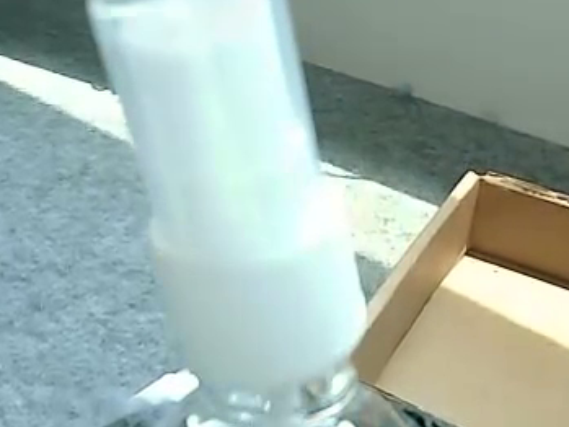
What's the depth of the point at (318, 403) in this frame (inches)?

3.8

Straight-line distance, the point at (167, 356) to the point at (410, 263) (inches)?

4.0

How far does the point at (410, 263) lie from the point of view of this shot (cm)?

27.7

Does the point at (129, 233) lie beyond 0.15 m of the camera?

yep

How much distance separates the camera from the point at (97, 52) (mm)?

532

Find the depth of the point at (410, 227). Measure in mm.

371

